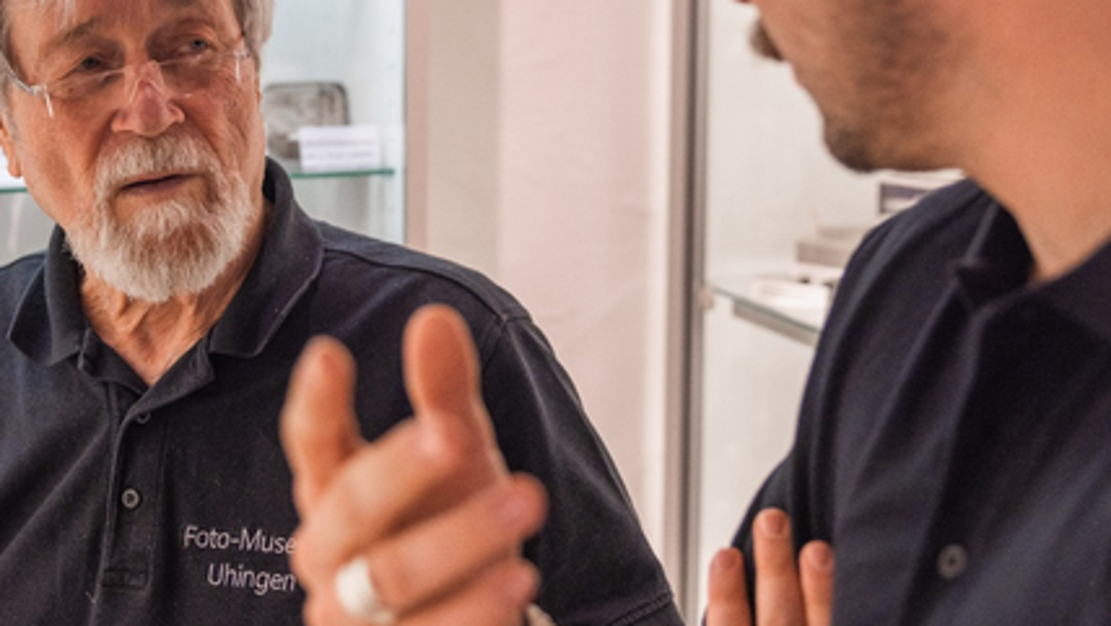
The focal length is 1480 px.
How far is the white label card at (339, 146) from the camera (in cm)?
255.1
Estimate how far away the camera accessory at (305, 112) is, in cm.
259.8
